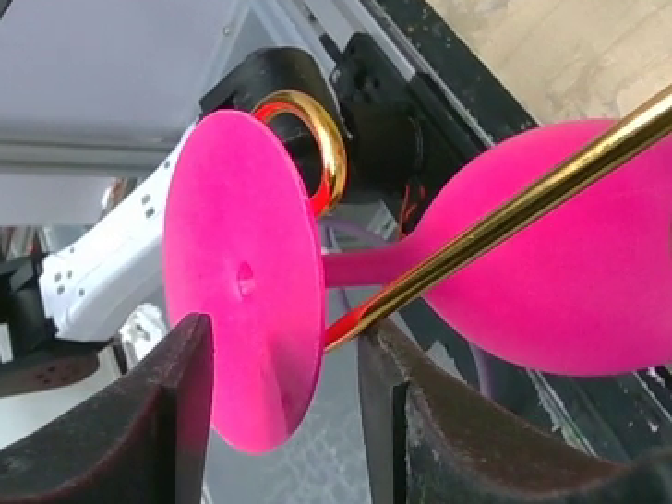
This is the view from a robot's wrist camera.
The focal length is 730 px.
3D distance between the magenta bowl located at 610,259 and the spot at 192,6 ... 23.3 inches
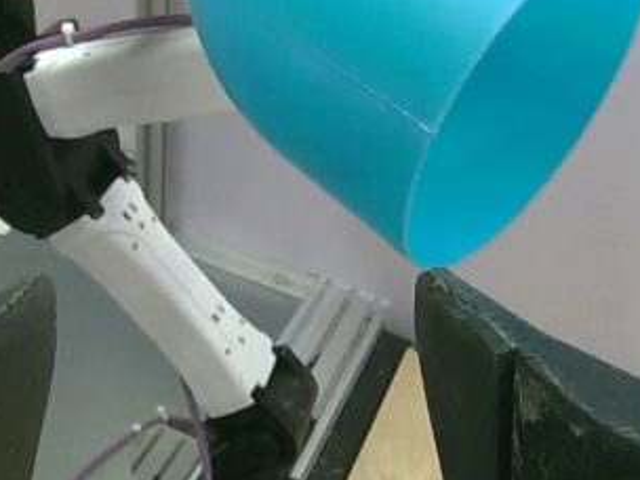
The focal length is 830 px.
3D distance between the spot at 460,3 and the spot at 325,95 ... 1.2 inches
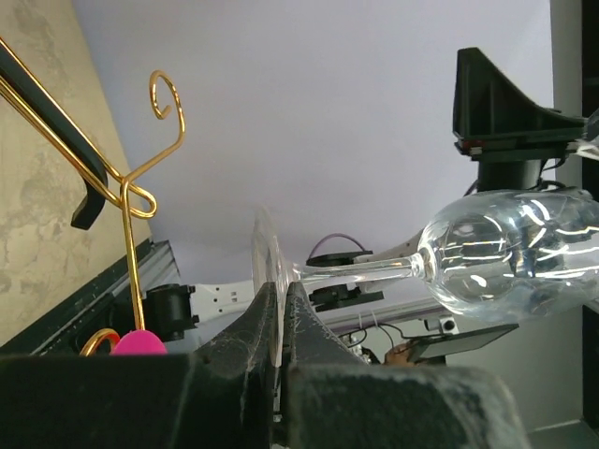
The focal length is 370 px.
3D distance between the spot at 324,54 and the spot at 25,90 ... 27.3 inches
